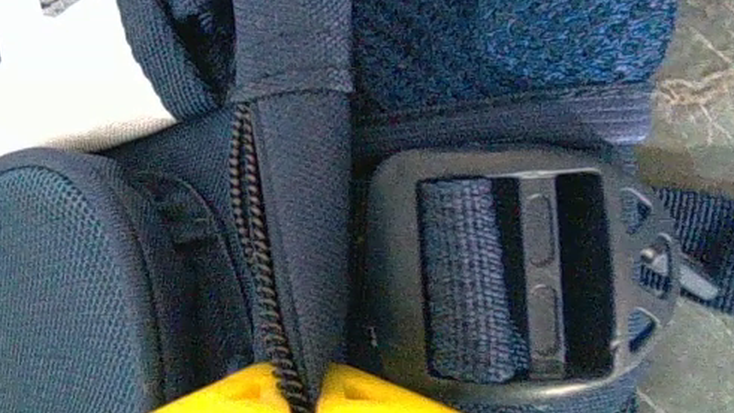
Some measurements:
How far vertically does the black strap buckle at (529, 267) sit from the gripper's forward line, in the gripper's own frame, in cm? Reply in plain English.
On the wrist cam picture, the black strap buckle at (529, 267) is away from where the fingers aim, vertically, by 2.3 centimetres up.
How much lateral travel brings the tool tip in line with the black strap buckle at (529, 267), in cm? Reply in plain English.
Taken left-right from the claw, the black strap buckle at (529, 267) is located 3.1 centimetres to the right.
